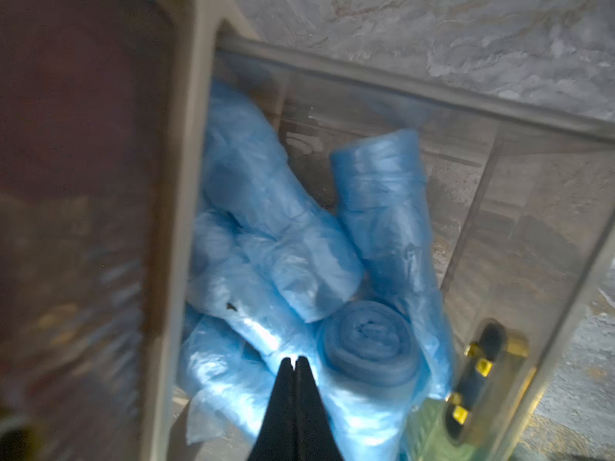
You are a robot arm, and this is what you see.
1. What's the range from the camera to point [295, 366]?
8.8cm
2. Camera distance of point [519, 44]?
15.7cm
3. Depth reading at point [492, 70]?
16.3cm
